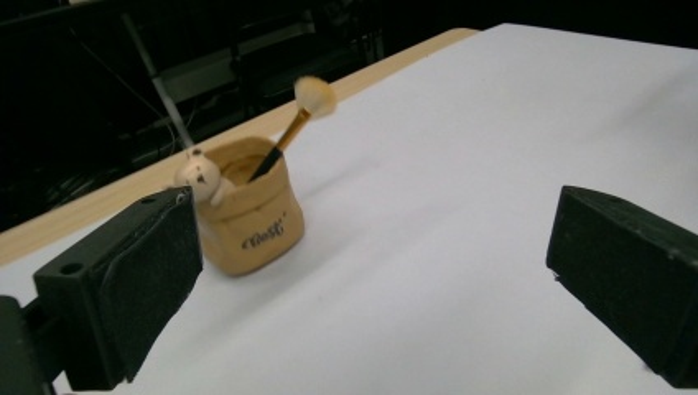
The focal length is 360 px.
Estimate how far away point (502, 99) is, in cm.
42.0
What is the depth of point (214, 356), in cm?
22.9
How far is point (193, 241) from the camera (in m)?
0.087
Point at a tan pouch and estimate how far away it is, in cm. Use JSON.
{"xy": [252, 226], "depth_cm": 25.0}
